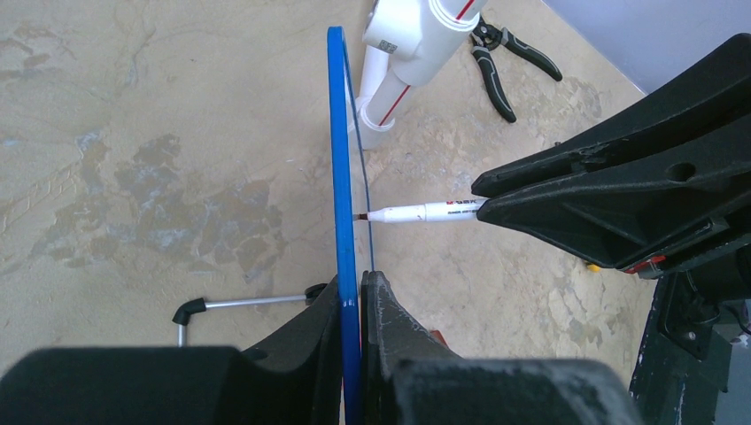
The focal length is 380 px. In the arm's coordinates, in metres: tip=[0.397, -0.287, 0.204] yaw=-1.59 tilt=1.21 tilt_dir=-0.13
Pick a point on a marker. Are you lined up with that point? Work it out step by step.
Marker: pixel (452, 210)
Where the gripper would land, going straight down: (303, 318)
Offset right in the image ~ 0.047 m
Offset up in the image ~ 0.038 m
Image right, in the arm's axes = (cos(yaw), sin(yaw)) = (cos(-1.59), sin(-1.59)) = (-0.019, -1.000)
Image up, in the arm's axes = (-sin(yaw), cos(yaw)) = (1.000, -0.019)
Move = offset right * image right + offset up * image up = 0.047 * (-0.019, -1.000) + 0.038 * (1.000, -0.019) = (0.037, -0.048) m
Target = tip + move = (0.397, -0.287) + (0.037, -0.048) = (0.434, -0.335) m
Distance to move = sqrt(0.037**2 + (-0.048)**2) = 0.061 m
Lined up (within 0.02 m)? 0.061 >= 0.02, so no
